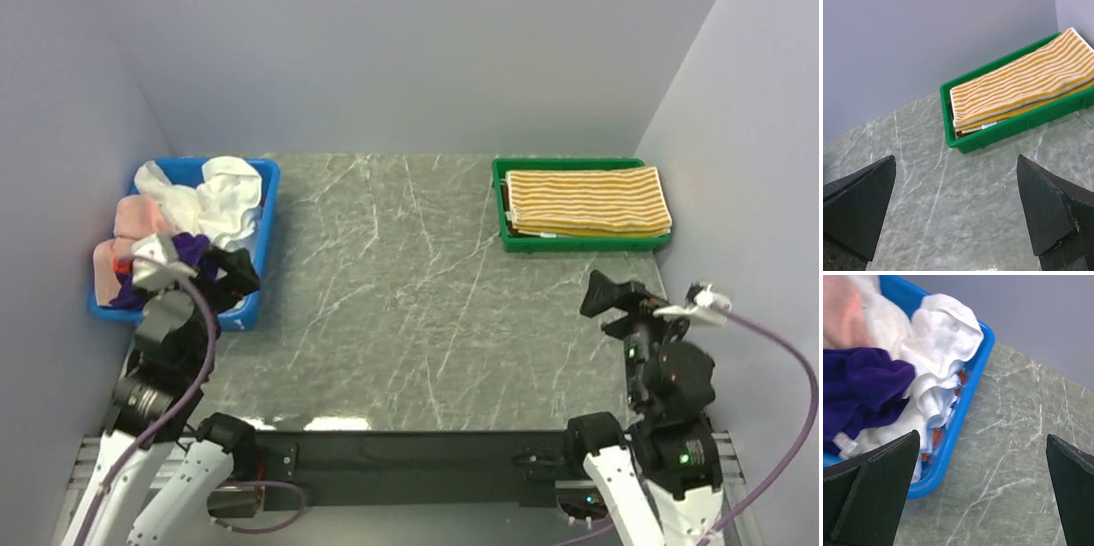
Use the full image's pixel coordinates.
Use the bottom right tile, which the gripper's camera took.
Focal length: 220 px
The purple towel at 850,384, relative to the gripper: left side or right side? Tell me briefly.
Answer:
Going by the photo, left.
